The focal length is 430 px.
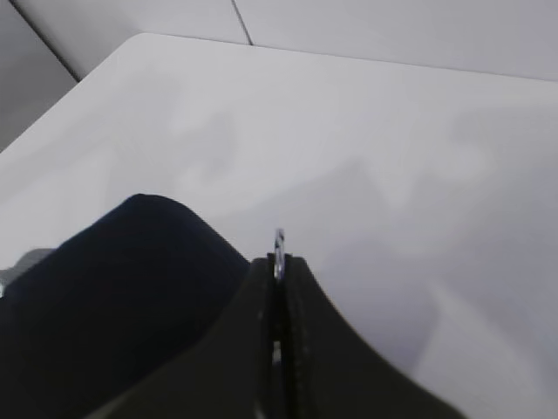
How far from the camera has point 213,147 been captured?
1.554ft

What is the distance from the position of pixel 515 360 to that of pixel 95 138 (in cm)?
51.9

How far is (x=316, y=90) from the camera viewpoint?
471 millimetres

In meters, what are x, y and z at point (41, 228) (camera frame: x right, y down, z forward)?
(-0.265, 0.038, 0.478)

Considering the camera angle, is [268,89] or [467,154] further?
[268,89]

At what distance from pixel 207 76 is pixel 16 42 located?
644 millimetres

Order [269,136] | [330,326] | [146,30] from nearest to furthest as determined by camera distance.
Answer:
[330,326], [269,136], [146,30]

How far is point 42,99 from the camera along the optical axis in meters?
1.038

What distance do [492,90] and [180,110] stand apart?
0.351 m

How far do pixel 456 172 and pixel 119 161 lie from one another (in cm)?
37.4

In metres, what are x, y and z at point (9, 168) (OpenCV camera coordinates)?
(-0.369, -0.035, 0.585)

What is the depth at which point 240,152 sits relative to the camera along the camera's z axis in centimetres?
45.4

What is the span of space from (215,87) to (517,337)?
0.425 metres

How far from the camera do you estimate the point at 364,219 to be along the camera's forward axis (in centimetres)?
34.8

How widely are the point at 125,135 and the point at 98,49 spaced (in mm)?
442

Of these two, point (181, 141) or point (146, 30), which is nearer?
point (181, 141)

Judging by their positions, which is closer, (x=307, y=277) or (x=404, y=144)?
(x=307, y=277)

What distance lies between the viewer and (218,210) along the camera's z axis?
410 millimetres

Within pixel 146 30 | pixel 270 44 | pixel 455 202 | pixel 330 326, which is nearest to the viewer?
pixel 330 326

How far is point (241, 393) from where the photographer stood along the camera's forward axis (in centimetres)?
6.1

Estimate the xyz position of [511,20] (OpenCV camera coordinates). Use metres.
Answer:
(0.183, -0.138, 0.344)

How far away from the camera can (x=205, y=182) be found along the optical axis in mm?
442

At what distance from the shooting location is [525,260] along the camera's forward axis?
28.5 cm
